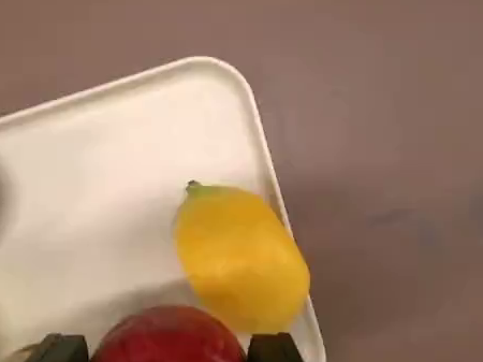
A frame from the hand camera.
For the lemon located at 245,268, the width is 56 millimeters.
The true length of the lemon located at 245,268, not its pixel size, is 94 millimeters.
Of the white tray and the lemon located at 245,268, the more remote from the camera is the white tray.
